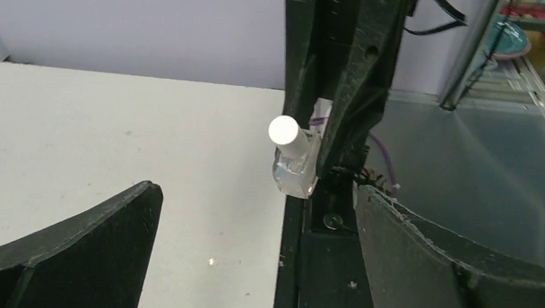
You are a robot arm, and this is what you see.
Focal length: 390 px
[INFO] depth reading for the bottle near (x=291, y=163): 0.22 m
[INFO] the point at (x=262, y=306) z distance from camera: 0.54 m
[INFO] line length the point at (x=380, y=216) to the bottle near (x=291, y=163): 0.11 m
